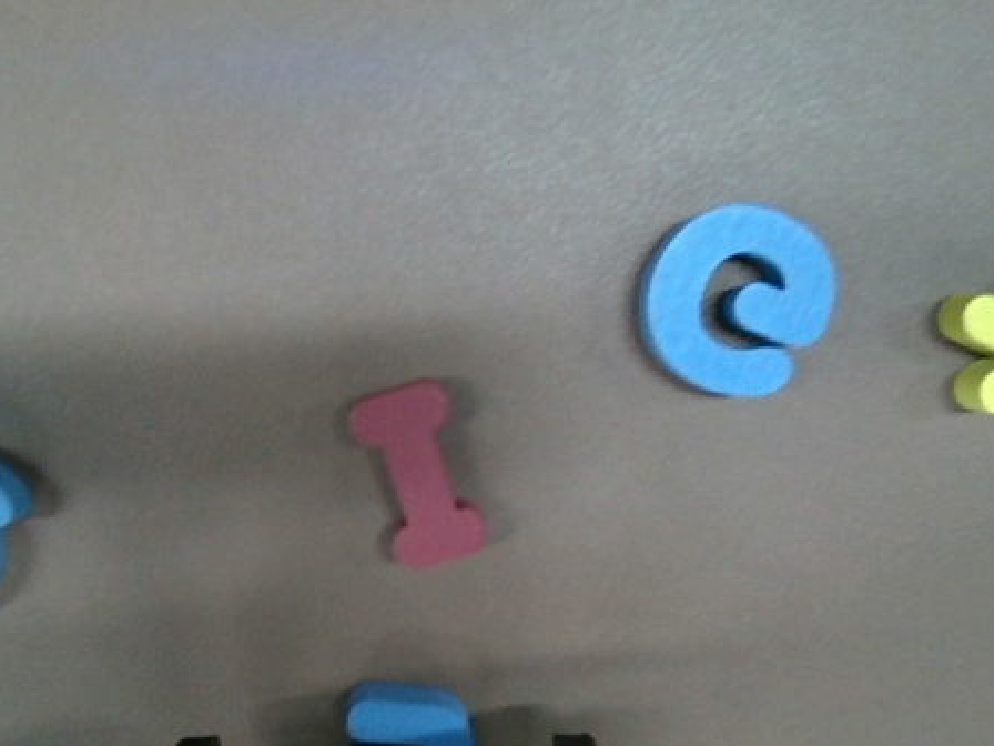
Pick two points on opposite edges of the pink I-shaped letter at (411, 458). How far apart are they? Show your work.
True size: about 3.2 cm
Edge pixels: (391, 388), (443, 563)
Apparent size = sqrt((443 - 391)^2 + (563 - 388)^2) = 183 px
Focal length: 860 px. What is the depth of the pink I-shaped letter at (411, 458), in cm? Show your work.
Distance = focal length * true size / apparent size = 860 * 3.2 / 183 = 15.0 cm
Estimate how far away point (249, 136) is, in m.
0.141
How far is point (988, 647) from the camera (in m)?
0.164
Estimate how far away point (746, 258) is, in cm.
14.6
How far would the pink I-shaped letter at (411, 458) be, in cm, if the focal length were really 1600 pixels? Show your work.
Distance = focal length * true size / apparent size = 1600 * 3.2 / 183 = 28.0 cm
